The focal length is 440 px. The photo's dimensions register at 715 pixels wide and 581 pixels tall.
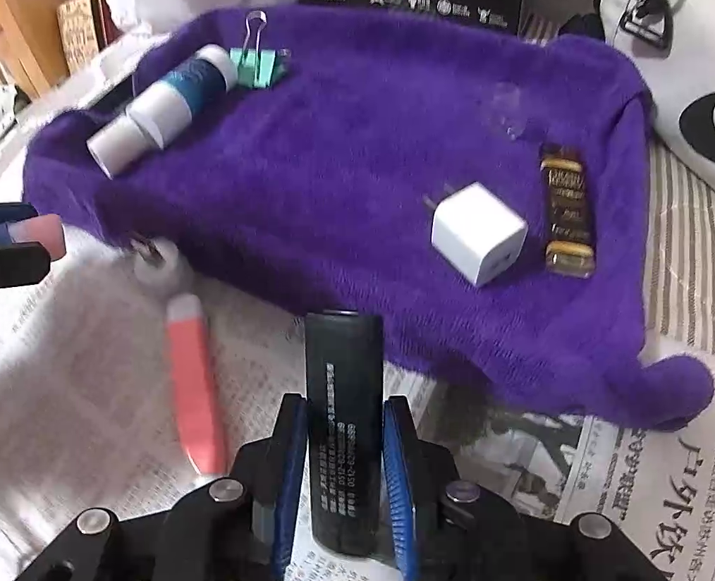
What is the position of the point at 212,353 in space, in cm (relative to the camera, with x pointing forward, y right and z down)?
(17.3, -6.0, 2.6)

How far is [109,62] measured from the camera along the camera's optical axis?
36.3cm

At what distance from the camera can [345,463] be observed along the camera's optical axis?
108mm

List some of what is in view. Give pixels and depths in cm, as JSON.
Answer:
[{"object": "purple towel", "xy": [371, 186], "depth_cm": 21.0}]

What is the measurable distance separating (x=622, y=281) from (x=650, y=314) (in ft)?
0.16

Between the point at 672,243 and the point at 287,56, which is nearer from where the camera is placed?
the point at 672,243

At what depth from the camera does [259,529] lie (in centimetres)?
7.1

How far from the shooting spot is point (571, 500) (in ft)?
0.42

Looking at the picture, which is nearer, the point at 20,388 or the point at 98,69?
the point at 20,388

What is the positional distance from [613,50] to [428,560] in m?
0.28

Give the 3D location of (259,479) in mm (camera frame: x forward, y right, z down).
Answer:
(81, -20, 38)

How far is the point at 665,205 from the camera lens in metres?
0.20

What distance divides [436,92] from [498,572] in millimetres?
260

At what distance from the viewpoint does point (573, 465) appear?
136 millimetres

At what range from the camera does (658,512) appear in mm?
118

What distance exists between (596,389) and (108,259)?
0.764 ft

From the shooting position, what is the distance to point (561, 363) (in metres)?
0.12

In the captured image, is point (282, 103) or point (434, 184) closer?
point (434, 184)
